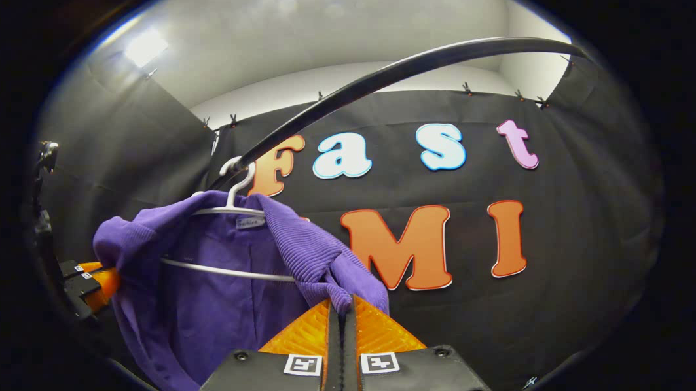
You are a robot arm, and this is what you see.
**Is the gap between the camera and the surface at (297, 150) smaller than 37 cm?
A. Yes
B. No**
B. No

**How far is it from the surface at (323, 136) over to the surface at (441, 152)?
A. 48.0 cm
B. 31.9 cm**
A. 48.0 cm

**Range to the surface at (398, 272)?
A. 33.7 cm
B. 61.4 cm**
B. 61.4 cm

**Which is farther away in this picture, the surface at (323, 136) or the surface at (256, 67)?
A. the surface at (323, 136)
B. the surface at (256, 67)**
B. the surface at (256, 67)

**What's the as-the-crow-flies distance from the surface at (297, 150) to the surface at (256, 67)?
A. 64.4 cm
B. 229.3 cm
C. 150.1 cm
D. 98.3 cm**
C. 150.1 cm

